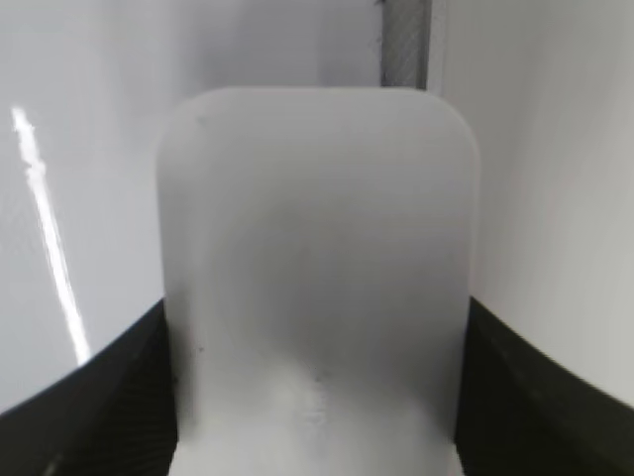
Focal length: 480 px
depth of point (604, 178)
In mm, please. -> 159 mm.
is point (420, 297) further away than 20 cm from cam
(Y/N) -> N.
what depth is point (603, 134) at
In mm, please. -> 154 mm.
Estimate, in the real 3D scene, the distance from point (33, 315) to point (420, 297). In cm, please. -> 15.9 cm.
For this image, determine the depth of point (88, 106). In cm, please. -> 15.6 cm.
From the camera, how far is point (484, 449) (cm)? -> 8.9 cm.
